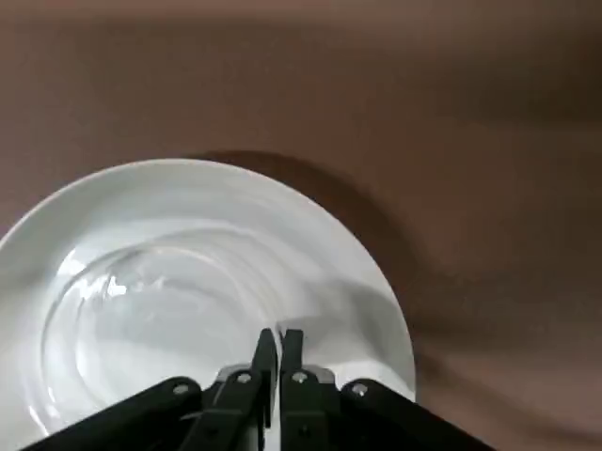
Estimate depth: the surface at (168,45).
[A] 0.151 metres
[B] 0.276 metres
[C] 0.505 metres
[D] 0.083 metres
[A] 0.151 metres
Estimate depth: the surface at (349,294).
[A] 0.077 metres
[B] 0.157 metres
[B] 0.157 metres
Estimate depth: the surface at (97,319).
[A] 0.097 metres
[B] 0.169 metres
[B] 0.169 metres
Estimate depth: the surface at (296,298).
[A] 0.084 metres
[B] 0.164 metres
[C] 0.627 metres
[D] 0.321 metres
[B] 0.164 metres
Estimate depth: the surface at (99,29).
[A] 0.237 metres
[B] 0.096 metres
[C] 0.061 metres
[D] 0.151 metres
[D] 0.151 metres
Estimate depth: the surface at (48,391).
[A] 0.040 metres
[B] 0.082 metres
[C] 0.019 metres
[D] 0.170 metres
[D] 0.170 metres
